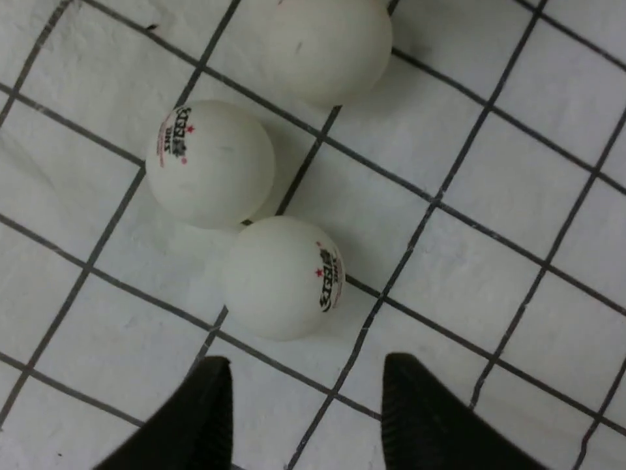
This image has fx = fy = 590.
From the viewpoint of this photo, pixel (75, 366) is 7.8 in away.
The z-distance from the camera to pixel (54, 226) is 7.7 in.
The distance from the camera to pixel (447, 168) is 8.6 in.
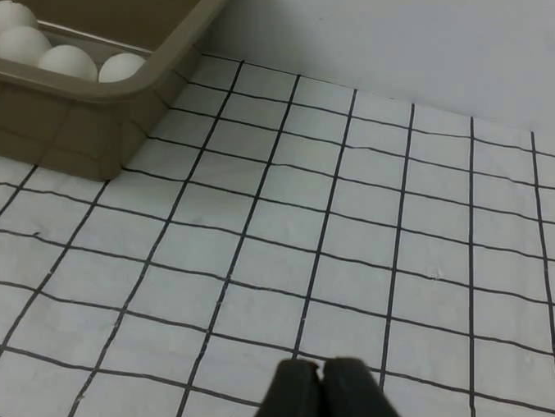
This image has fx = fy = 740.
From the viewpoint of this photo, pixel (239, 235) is 18.2 in away.
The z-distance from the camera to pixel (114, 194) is 18.8 in.
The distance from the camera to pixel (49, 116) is 17.4 in.
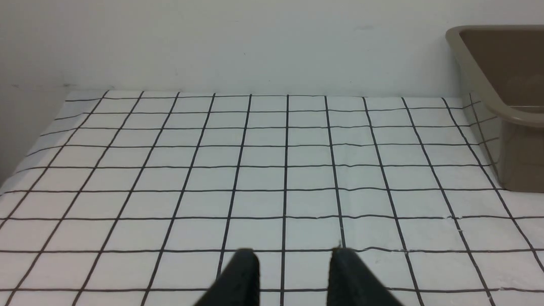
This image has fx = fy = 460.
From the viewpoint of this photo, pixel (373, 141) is 19.9 in away.
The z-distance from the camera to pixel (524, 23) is 20.7 in.
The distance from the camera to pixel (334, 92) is 23.4 in.
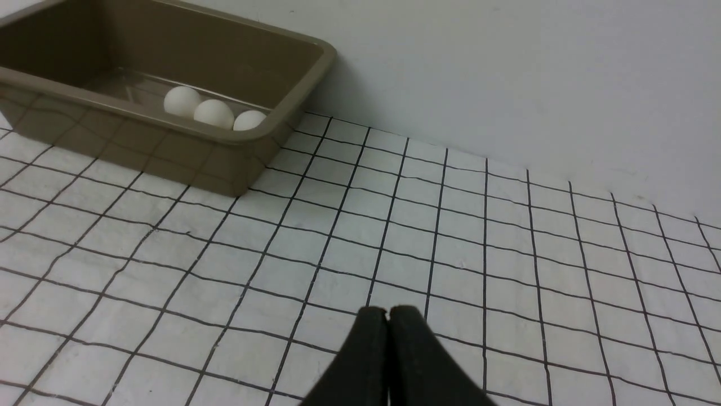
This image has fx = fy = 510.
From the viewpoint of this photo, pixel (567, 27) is 19.4 in away.
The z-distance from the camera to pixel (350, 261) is 17.5 in.
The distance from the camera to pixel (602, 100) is 20.8 in.
